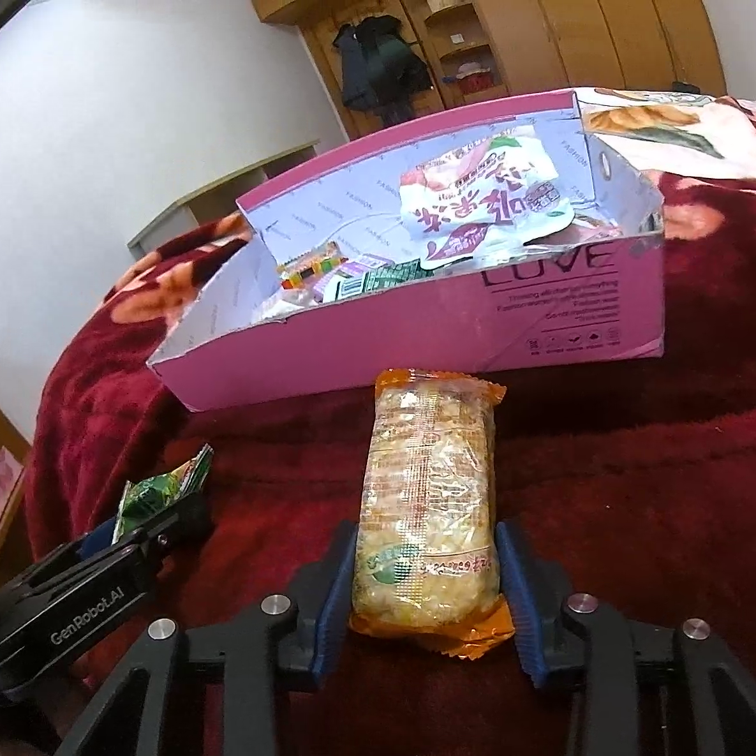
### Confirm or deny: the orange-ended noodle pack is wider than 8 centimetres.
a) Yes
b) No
b)

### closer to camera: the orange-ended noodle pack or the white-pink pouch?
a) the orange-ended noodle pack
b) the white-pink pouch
a)

